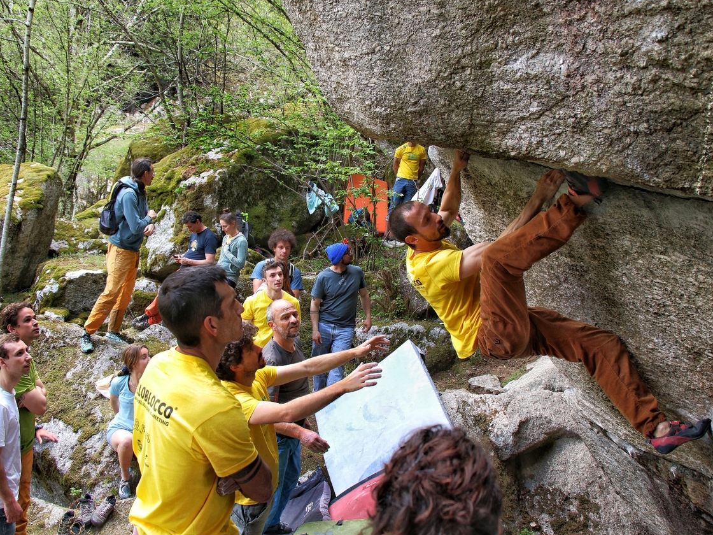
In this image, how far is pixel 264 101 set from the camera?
1004cm

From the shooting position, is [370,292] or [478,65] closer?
[478,65]

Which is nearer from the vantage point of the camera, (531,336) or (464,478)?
(464,478)

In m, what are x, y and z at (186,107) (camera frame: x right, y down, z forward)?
(-3.54, -3.33, 11.17)

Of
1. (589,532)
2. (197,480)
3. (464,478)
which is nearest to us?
(464,478)

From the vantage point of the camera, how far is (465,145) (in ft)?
9.47

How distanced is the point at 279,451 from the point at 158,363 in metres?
2.10

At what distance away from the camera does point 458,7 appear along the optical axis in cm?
246

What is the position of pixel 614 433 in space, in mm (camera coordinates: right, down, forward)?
(2120, 1361, 4354)

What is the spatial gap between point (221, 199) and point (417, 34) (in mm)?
8268

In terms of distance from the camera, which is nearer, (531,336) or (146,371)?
(146,371)

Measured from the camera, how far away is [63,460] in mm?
5883

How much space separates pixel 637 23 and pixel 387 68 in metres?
1.23

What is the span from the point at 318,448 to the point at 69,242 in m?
11.1

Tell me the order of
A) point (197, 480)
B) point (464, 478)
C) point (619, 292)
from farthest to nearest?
point (619, 292) > point (197, 480) > point (464, 478)

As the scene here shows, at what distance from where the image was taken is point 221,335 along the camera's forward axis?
2.54 meters

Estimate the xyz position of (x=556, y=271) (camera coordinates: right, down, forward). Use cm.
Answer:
(135, 2, 359)

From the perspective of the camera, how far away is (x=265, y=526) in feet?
13.5

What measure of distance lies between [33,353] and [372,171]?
5592mm

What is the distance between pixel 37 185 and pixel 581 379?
432 inches

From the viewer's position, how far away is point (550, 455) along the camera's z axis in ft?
19.0

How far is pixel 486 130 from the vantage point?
271 cm

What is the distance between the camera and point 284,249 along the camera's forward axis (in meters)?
6.26
